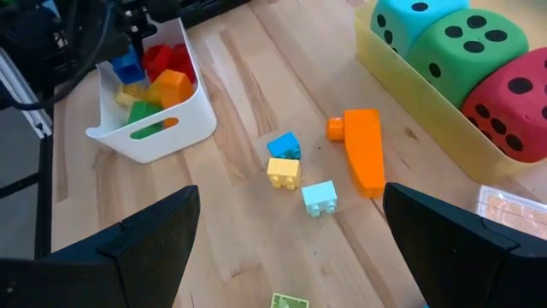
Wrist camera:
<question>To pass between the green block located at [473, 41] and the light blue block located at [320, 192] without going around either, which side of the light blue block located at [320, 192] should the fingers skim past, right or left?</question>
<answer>Right.</answer>
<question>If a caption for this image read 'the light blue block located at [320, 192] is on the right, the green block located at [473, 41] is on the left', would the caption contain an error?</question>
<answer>Yes.</answer>
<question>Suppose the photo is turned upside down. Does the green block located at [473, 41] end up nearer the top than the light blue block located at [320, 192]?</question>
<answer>No.</answer>
